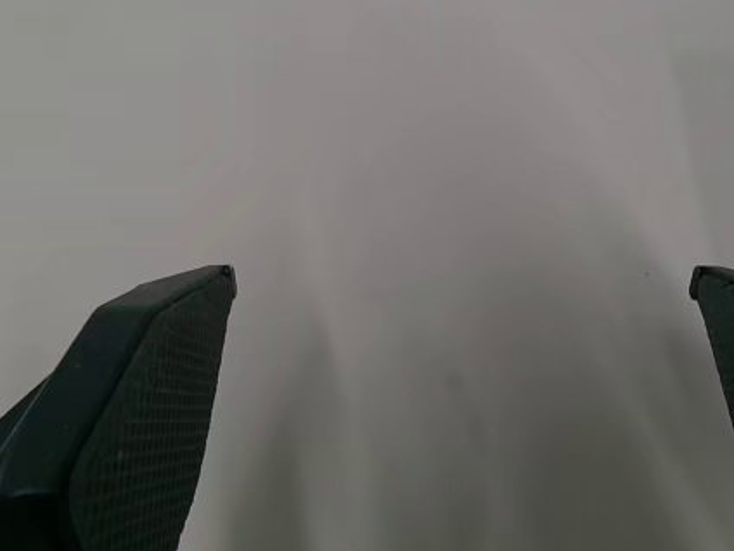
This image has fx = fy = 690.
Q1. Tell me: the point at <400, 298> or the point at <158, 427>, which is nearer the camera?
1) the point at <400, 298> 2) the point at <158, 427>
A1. 2

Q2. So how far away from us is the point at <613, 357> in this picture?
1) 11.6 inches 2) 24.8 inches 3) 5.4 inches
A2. 3

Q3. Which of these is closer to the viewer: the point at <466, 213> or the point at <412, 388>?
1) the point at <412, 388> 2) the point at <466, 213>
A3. 1

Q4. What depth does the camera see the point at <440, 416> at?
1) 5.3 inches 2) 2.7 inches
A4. 1

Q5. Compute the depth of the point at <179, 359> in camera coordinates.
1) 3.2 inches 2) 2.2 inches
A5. 1

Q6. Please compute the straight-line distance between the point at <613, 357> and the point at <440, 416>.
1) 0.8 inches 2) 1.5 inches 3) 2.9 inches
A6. 2

